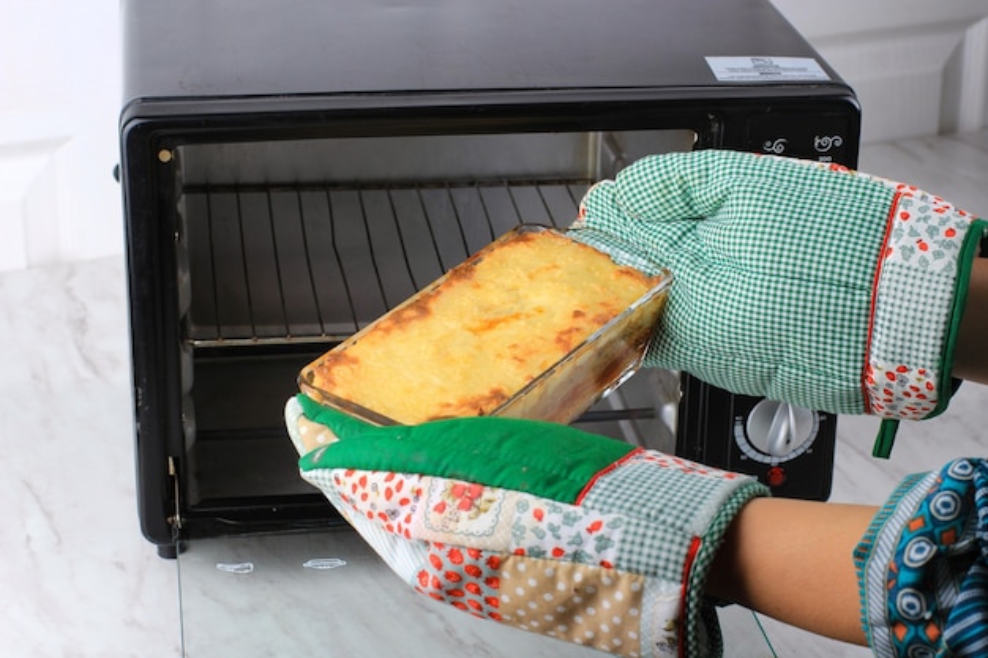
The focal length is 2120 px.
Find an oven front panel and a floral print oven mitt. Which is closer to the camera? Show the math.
Oven front panel: pixel (357, 256), depth: about 159.7 cm
Floral print oven mitt: pixel (794, 276), depth: about 121.4 cm
Depths: 121.4 < 159.7
Closer to the camera: floral print oven mitt
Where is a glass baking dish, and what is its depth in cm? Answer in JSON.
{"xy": [548, 382], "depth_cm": 118.4}
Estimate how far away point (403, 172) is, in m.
1.568
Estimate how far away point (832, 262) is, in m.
1.205
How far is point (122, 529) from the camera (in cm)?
150.5
